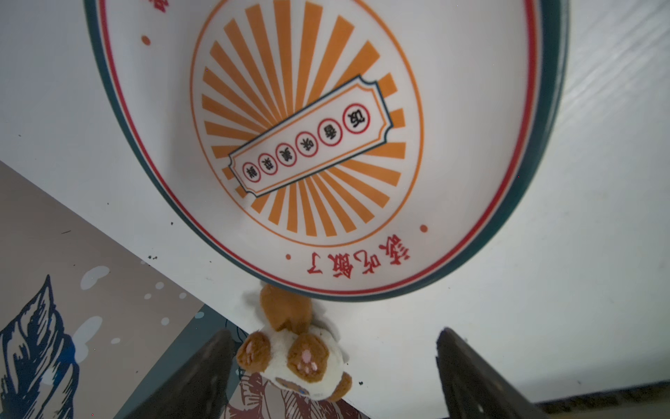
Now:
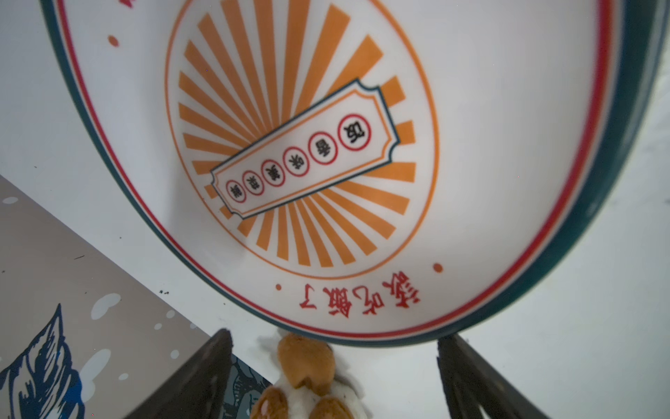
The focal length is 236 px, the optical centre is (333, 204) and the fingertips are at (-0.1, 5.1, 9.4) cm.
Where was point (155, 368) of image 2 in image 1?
[148, 333]
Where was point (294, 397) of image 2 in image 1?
[276, 337]
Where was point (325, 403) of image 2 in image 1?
[303, 337]
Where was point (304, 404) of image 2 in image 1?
[284, 342]
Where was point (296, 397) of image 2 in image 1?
[278, 337]
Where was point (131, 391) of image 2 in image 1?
[124, 353]
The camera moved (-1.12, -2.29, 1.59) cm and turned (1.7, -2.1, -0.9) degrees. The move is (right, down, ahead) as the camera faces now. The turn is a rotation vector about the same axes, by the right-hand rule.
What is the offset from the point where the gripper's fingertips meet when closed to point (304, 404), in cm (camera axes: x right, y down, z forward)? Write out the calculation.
Match in image 1: (284, 342)
Lens distortion: small
Without the rotation = (284, 342) rotated by (-1.7, 2.1, 0.9) degrees = (290, 350)
Disparity in y = 350 - 404 = -54 px
Pixels from centre = 350 - 204 = 146 px
Depth = (focal length × move down - pixels from centre × move ahead) / disparity = (236 × (-2.29) - 146 × 1.59) / (-54) = (-540.44 - 232.14) / (-54) = -772.58 / (-54) = 14.3 cm
Right of the camera ≈ -1.8 cm
Down from the camera ≈ 11.4 cm
From the fingertips = (right, down, depth) - fingertips = (-1.8, 11.4, 14.3) - (-0.1, 5.1, 9.4) = (-1.7, 6.3, 4.9) cm
Between the fingers? no
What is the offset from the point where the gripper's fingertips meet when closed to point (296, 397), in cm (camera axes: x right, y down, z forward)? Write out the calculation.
Match in image 1: (278, 337)
Lens distortion: small
Without the rotation = (278, 337) rotated by (-1.7, 2.1, 0.9) degrees = (284, 344)
Disparity in y = 344 - 397 = -53 px
Pixels from centre = 344 - 204 = 140 px
Depth = (focal length × move down - pixels from centre × move ahead) / disparity = (236 × (-2.29) - 140 × 1.59) / (-53) = (-540.44 - 222.6) / (-53) = -763.04 / (-53) = 14.4 cm
Right of the camera ≈ -2.2 cm
Down from the camera ≈ 11.0 cm
From the fingertips = (right, down, depth) - fingertips = (-2.2, 11.0, 14.4) - (-0.1, 5.1, 9.4) = (-2.1, 5.9, 5.0) cm
Between the fingers? no
